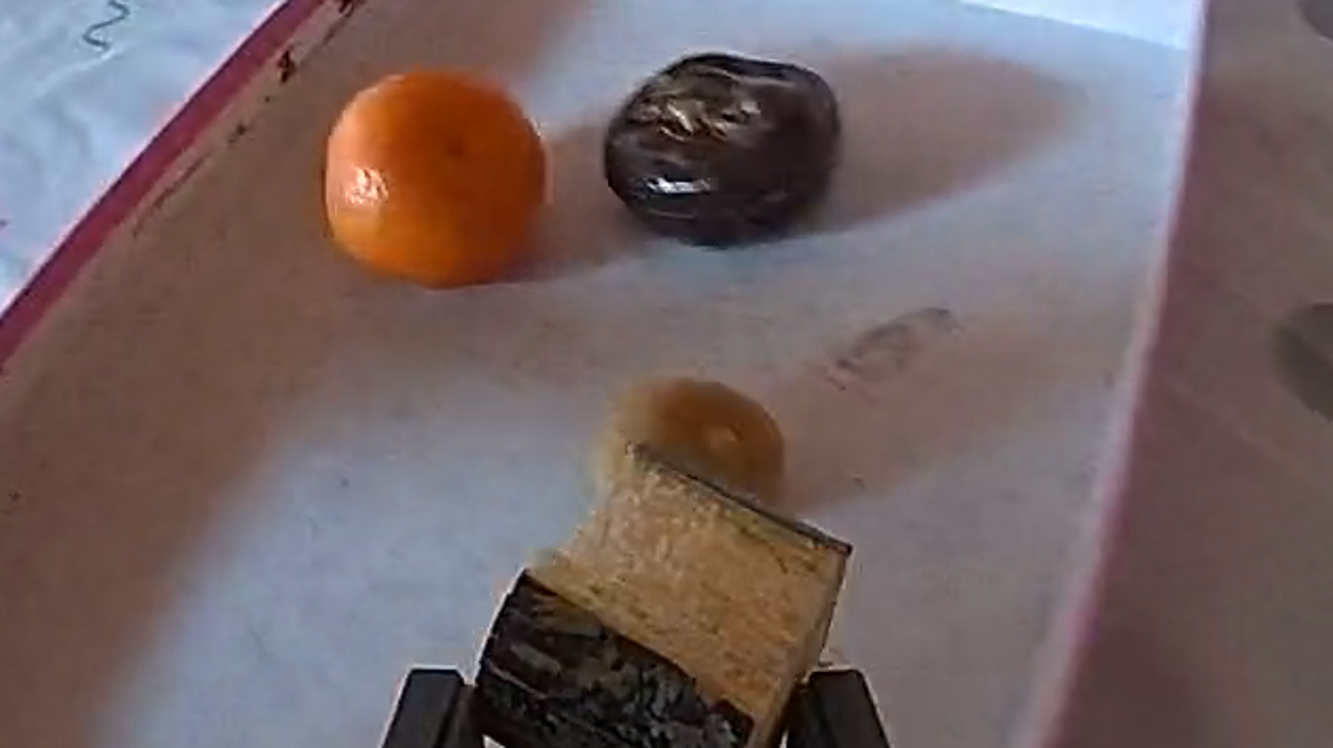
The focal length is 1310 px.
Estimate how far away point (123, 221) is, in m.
0.242
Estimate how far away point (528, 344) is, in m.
0.238
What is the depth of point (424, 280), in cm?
23.6
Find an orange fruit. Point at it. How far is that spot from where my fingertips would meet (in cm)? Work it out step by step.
Where the fingertips would meet: at (641, 719), depth ~ 12.9 cm
Orange fruit: at (429, 157), depth ~ 22.6 cm
Ahead = object depth - fingertip depth = 22.6 - 12.9 = 9.7 cm
Right of the fingertips ~ -3.7 cm
Down from the fingertips ~ -7.2 cm
Distance = sqrt(ahead**2 + right**2 + down**2) = sqrt(9.7**2 + (-3.7)**2 + (-7.2)**2) = 12.6 cm
